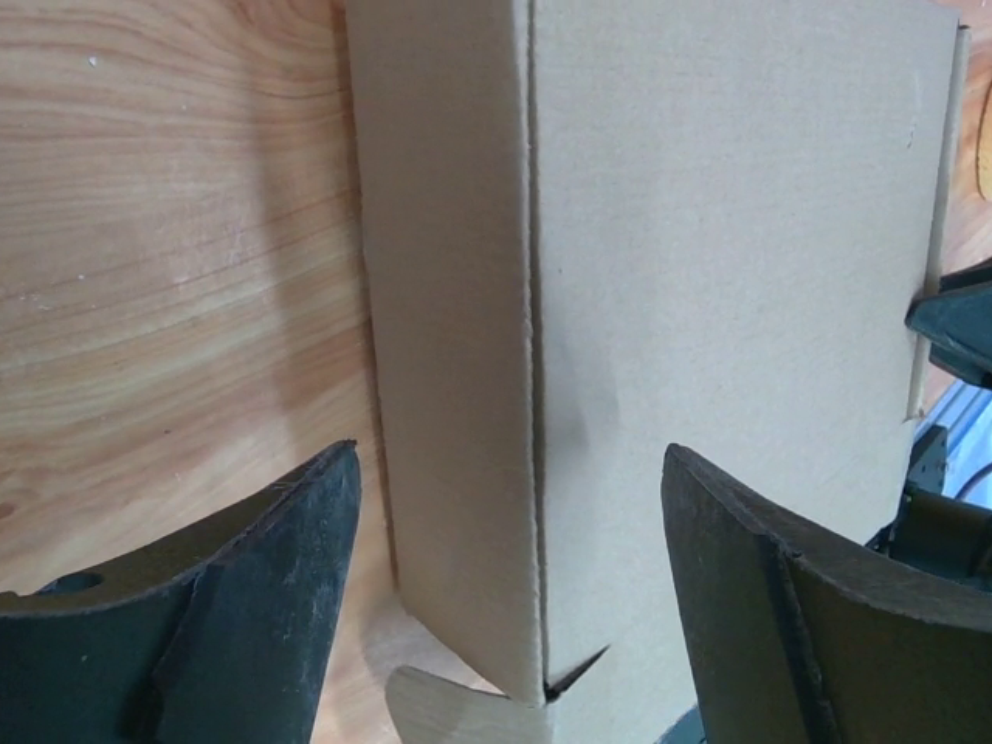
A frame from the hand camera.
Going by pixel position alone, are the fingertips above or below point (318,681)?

Above.

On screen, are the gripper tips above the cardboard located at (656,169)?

No.

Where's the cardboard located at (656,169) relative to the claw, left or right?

Right.

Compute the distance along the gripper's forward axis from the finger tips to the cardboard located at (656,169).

6.0 centimeters.

